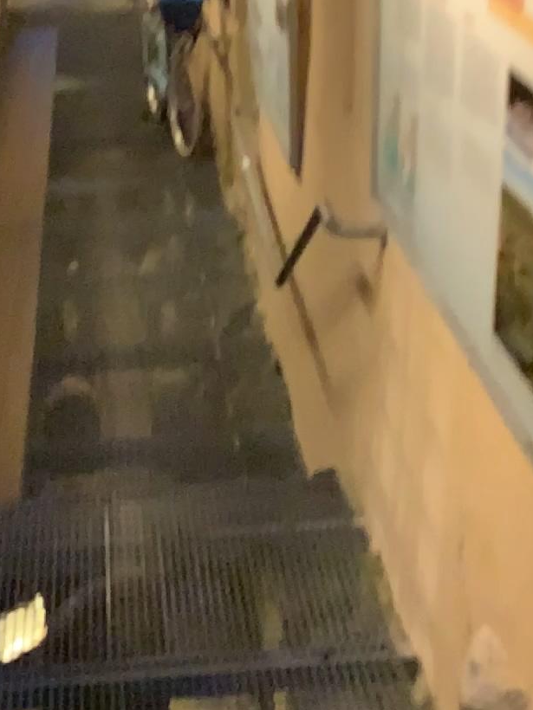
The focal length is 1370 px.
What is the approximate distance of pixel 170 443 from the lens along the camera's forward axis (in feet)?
16.2

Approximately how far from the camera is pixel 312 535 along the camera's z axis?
14.3ft

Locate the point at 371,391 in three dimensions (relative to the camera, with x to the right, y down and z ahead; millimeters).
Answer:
(324, 116, 4272)

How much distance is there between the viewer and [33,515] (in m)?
4.52

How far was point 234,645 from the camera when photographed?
386cm

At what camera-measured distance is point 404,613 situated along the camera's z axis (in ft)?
13.0

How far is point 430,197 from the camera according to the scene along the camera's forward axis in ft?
10.8

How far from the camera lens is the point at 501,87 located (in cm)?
264

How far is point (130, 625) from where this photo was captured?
13.0 ft

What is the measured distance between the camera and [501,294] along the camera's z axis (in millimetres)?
2768
